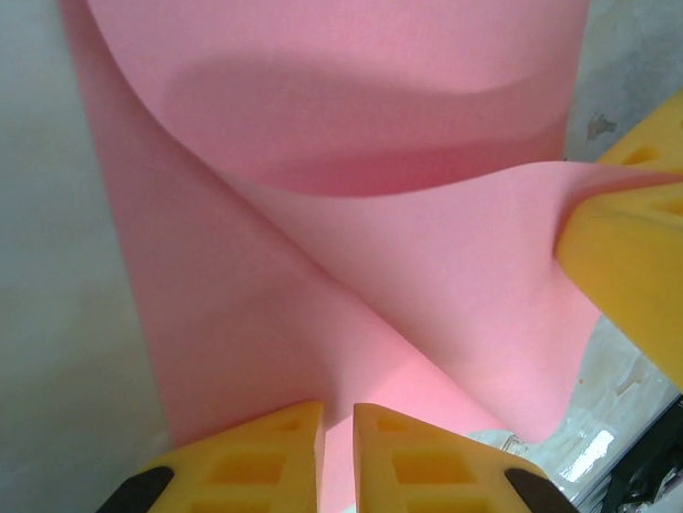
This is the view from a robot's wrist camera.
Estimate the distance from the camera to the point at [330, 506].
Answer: Roughly 107 mm.
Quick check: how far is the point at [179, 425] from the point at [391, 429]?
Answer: Roughly 37 mm.
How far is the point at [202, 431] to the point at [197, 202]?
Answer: Roughly 42 mm.
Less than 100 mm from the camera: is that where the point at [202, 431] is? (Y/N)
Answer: Y.
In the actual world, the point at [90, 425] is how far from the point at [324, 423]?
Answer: Roughly 46 mm.
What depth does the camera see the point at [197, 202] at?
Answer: Roughly 62 mm.
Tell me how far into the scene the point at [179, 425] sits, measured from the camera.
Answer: Roughly 74 mm.
